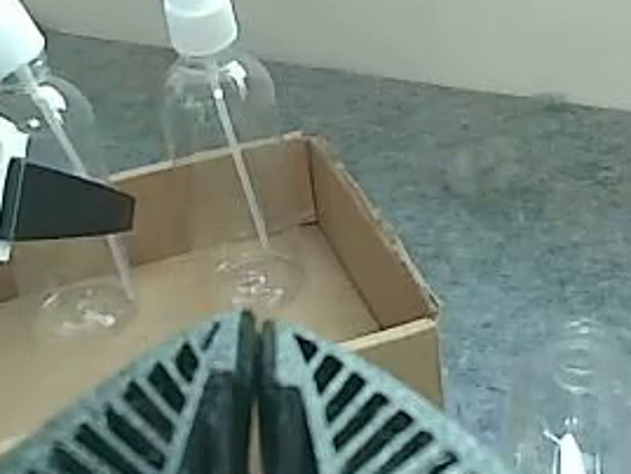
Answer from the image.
Distance from camera to pixel (338, 116) minus distance to pixel (418, 289): what is it? No need to be exact. 21cm
whether pixel (327, 409) is farther from the viewer than pixel (247, 263) No
Depth comparison between pixel (336, 458) and pixel (256, 240): which is farther? Pixel (256, 240)
What's the depth of pixel (517, 409) in this frame? No need to be exact. 33cm
